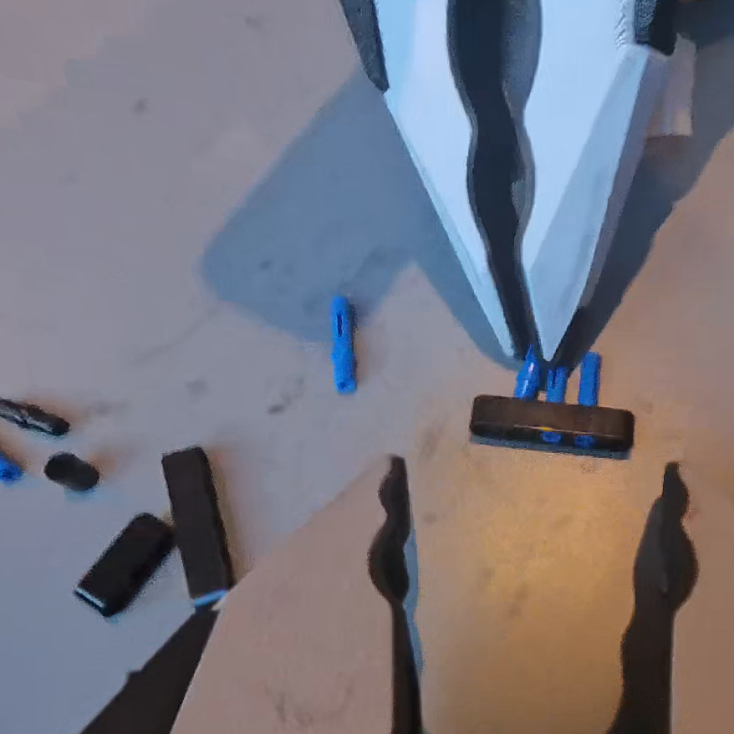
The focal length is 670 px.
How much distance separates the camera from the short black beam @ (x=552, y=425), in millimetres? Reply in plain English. From the viewpoint of this photo, the short black beam @ (x=552, y=425) is 154 millimetres away.
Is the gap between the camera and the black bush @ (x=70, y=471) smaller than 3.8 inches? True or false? false
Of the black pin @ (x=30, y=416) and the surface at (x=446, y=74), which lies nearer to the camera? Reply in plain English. Depth-wise, of the black pin @ (x=30, y=416) and the surface at (x=446, y=74), the nearer is the surface at (x=446, y=74).
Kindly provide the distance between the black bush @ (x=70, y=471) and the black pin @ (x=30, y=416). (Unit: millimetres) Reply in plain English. A string stretched from the black bush @ (x=70, y=471) to the black pin @ (x=30, y=416) would measure 19 millimetres.
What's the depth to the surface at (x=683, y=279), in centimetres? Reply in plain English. The surface at (x=683, y=279) lies at roughly 17.4 centimetres from the camera.
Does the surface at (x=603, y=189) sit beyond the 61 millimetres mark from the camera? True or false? true
